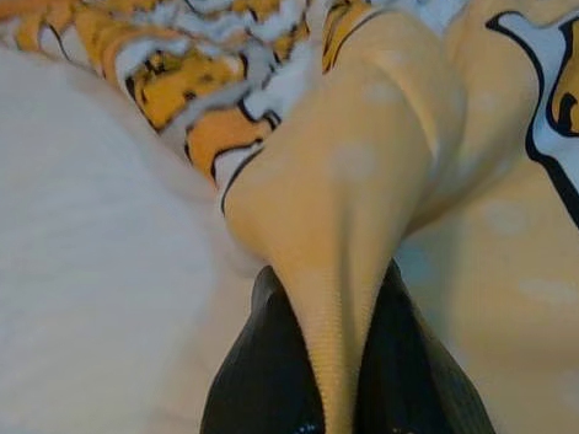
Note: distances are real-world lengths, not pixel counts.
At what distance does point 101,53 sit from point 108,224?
0.844 feet

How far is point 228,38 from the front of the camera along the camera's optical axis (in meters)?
0.516

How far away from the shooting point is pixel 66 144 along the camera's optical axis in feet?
1.607

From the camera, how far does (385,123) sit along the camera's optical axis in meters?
0.099

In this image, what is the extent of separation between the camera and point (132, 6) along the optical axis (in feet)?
2.424

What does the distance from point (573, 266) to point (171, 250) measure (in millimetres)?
255

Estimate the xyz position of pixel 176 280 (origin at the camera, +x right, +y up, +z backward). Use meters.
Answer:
(-0.068, -0.039, -0.299)

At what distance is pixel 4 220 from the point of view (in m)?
0.411

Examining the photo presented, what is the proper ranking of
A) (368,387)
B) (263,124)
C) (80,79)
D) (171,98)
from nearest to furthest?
(368,387)
(263,124)
(171,98)
(80,79)

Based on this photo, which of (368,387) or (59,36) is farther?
(59,36)

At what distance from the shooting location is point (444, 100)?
4.59 inches

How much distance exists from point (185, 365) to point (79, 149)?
0.985 ft

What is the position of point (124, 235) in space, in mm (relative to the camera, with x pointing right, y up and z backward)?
(-116, -13, -350)

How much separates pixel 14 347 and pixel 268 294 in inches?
11.23

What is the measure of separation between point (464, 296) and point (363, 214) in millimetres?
40

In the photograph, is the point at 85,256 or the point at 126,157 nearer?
the point at 85,256

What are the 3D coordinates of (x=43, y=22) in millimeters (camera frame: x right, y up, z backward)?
(-367, 289, -744)

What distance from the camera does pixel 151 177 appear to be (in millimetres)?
398

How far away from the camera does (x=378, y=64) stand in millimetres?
115

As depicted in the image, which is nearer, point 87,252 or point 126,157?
point 87,252

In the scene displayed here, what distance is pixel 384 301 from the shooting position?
0.069m

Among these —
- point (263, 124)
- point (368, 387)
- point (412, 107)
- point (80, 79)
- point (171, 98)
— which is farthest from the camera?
point (80, 79)
